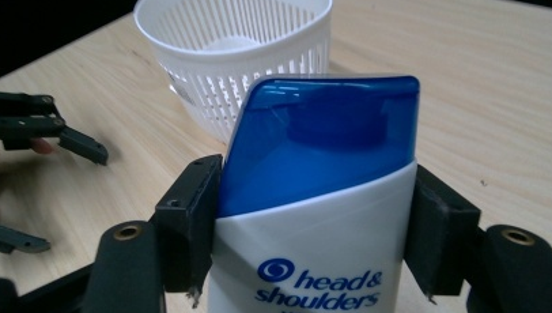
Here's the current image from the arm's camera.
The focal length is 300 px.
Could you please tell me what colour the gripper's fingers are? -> The gripper's fingers are black.
Is the basket at x=244, y=52 or is the point at x=397, y=138 the farther one from the camera? -> The basket at x=244, y=52.
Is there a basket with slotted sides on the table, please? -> Yes, there is a basket with slotted sides on the table.
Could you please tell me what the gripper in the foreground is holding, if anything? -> It is holding a head & shoulders bottle between its jaws.
